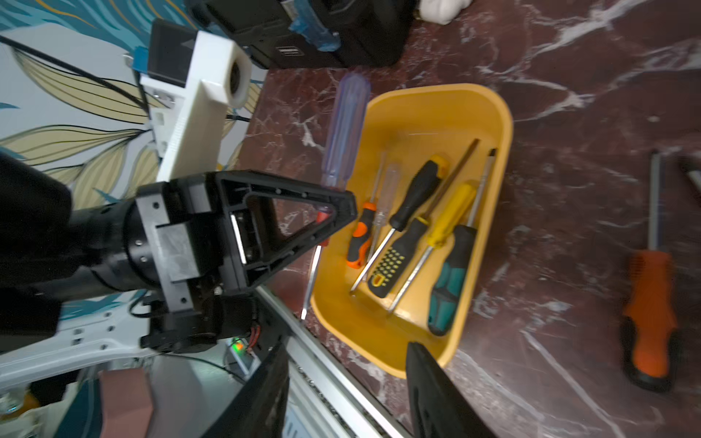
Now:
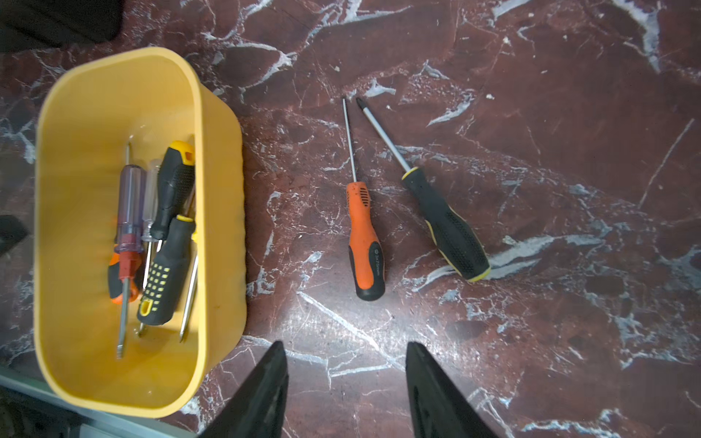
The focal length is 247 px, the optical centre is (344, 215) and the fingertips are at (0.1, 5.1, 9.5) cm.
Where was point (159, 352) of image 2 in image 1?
[370, 318]
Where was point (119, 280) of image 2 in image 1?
[359, 249]
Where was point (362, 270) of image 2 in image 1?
[649, 354]
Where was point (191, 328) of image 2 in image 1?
[396, 312]
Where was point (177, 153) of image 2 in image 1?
[435, 166]
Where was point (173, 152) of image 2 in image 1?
[432, 165]
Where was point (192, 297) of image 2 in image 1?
[407, 287]
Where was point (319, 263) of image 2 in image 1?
[561, 315]
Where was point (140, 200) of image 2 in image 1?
[386, 194]
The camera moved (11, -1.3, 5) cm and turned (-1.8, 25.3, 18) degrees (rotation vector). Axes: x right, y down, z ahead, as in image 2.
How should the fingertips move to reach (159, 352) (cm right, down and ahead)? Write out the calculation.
Same point in image 1: (370, 318)
Lens distortion: small
Corrected for the turn = (370, 318) rotated by (1.8, -25.3, -18) degrees = (291, 315)
Shift in x = 291 − 159 = 132 px
Pixels from centre = 291 − 344 = -53 px
Depth = (focal length × move right − pixels from centre × move ahead) ÷ shift = (247 × 11 − (-53) × 5) ÷ 132 = (2717 − (-265)) ÷ 132 = 2982 ÷ 132 = 22.6 cm
Right of the camera ≈ -17.0 cm
Down from the camera ≈ 11.8 cm
Offset = (right, down, depth) − fingertips = (-17.0, 11.8, 22.6) − (0.1, 5.1, 9.5) = (-17.1, 6.7, 13.1) cm
Would closing now pinch that exact spot? no
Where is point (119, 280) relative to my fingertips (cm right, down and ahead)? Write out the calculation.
Same point in image 1: (359, 249)
Lens distortion: small
Corrected for the turn = (359, 249) rotated by (1.8, -25.3, -18) degrees = (257, 254)
Shift in x = 257 − 119 = 138 px
Pixels from centre = 257 − 344 = -87 px
Depth = (focal length × move right − pixels from centre × move ahead) ÷ shift = (247 × 11 − (-87) × 5) ÷ 138 = (2717 − (-435)) ÷ 138 = 3152 ÷ 138 = 22.8 cm
Right of the camera ≈ -20.9 cm
Down from the camera ≈ 5.6 cm
Offset = (right, down, depth) − fingertips = (-20.9, 5.6, 22.8) − (0.1, 5.1, 9.5) = (-21.0, 0.5, 13.3) cm
Would closing now pinch that exact spot? no
